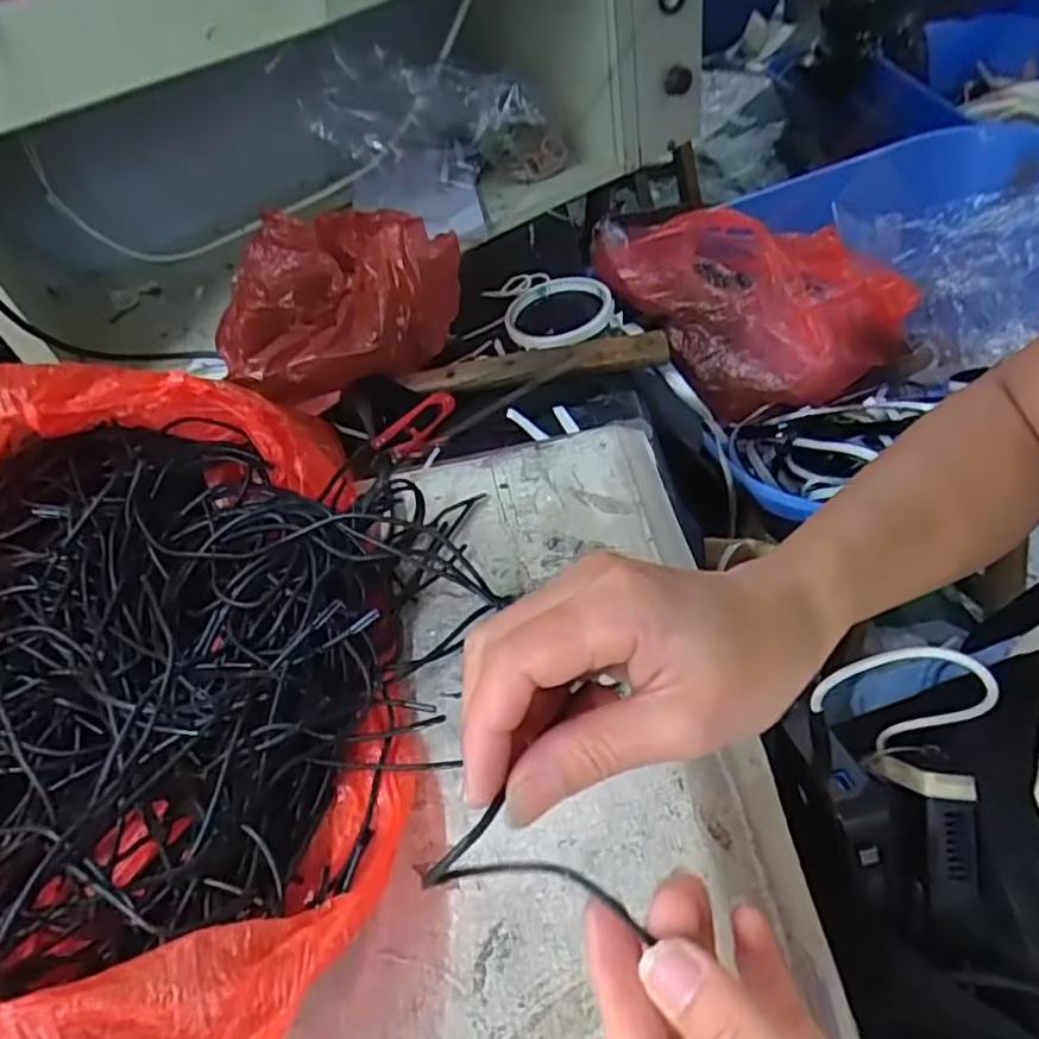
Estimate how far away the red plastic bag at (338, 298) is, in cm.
54.5
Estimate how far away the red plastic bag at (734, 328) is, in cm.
72.7
